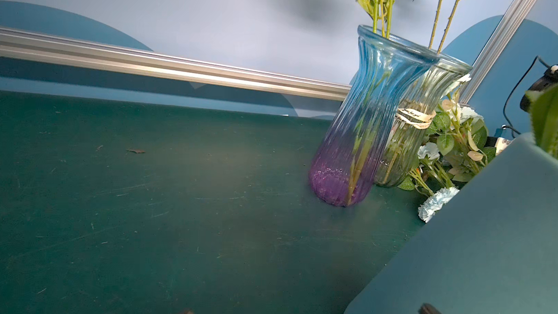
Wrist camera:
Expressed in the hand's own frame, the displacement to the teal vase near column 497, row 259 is 9 cm right, 1 cm up and 2 cm forward.
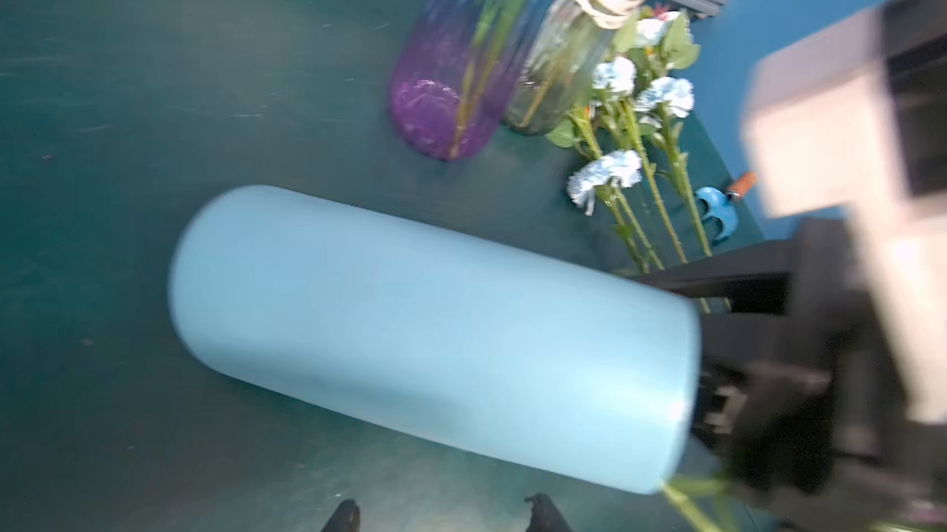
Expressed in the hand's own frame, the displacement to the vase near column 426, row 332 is 1 cm left, 1 cm up and 5 cm forward.
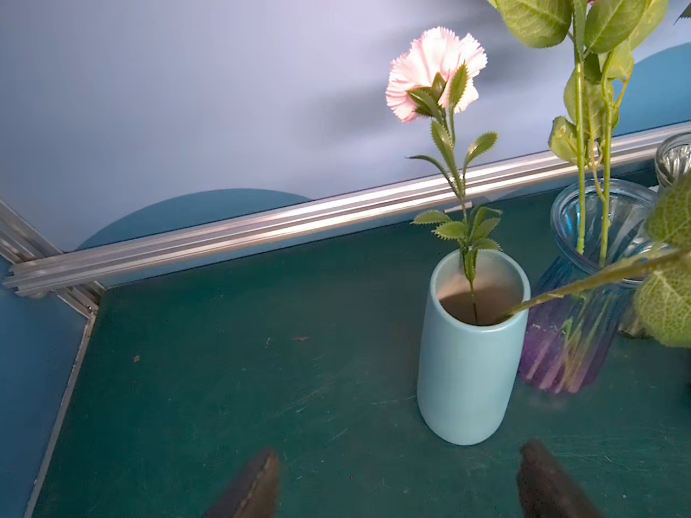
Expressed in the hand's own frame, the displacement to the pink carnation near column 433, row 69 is 2 cm right, 7 cm up and 21 cm forward.
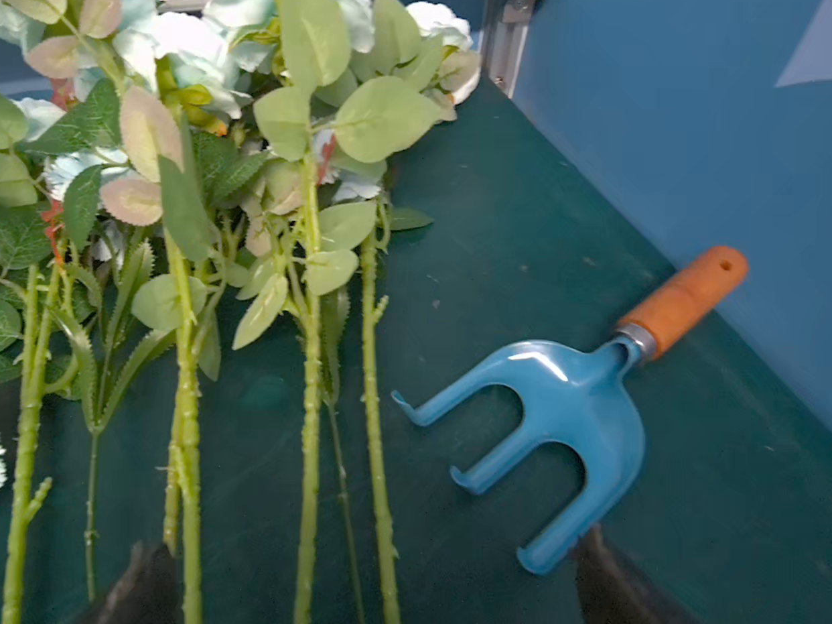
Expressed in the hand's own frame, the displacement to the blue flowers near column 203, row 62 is 9 cm left, 9 cm up and 20 cm forward.
